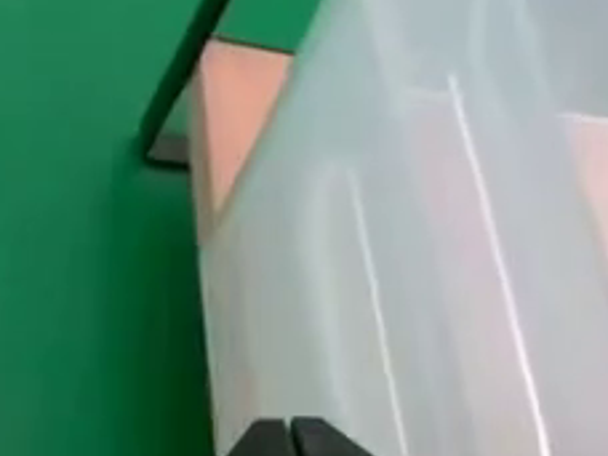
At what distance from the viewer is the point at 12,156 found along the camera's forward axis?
0.232m

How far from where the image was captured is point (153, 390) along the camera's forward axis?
0.217 m

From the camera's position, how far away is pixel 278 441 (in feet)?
0.313

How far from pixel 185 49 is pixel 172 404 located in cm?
9.1

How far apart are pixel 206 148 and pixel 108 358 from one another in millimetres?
60

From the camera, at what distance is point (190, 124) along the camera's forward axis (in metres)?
0.215

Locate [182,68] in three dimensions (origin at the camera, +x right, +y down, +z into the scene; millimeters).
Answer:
(-32, -41, 227)

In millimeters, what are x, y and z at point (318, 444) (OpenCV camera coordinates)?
(1, 24, 95)

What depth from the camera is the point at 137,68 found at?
267 millimetres

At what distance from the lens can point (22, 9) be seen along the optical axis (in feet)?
0.849

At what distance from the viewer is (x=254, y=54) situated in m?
0.223

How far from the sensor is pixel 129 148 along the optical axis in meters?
0.251

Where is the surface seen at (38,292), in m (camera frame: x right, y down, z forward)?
(-0.068, 0.016, 0.215)

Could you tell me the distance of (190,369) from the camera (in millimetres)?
225

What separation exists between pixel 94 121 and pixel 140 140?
0.014 meters

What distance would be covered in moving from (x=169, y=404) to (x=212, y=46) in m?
0.091
